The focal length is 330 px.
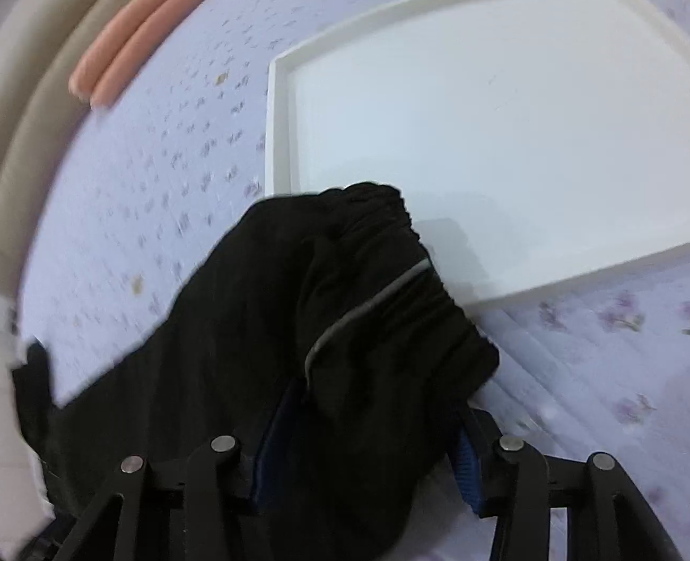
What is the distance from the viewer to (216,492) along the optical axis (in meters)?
0.060

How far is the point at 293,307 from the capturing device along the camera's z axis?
12.0 cm

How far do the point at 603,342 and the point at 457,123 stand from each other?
0.116 meters

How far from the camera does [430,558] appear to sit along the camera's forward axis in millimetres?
95

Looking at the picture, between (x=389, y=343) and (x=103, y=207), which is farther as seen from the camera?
(x=103, y=207)

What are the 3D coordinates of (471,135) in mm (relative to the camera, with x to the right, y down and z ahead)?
(57, -69, 136)

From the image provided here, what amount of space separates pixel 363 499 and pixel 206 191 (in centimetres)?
22.8

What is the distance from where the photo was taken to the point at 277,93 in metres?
0.206

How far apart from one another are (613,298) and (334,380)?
4.13 inches

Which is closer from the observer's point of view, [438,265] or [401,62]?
[438,265]

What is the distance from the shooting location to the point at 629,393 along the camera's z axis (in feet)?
0.260

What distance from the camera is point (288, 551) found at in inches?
4.10

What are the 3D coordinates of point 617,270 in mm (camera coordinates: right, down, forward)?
(99, -5, 91)

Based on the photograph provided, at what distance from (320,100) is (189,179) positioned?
0.137 metres

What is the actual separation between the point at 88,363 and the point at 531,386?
43.2 centimetres

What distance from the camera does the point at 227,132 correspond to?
0.245m

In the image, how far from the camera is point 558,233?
0.107 metres

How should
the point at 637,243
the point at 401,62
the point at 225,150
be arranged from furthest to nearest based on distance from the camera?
the point at 225,150, the point at 401,62, the point at 637,243

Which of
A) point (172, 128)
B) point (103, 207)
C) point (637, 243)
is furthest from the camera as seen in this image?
point (103, 207)

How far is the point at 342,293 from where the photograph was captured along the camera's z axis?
0.355 feet

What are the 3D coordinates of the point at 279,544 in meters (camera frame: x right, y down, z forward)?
(-0.030, 0.111, 0.105)

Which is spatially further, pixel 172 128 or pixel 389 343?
pixel 172 128
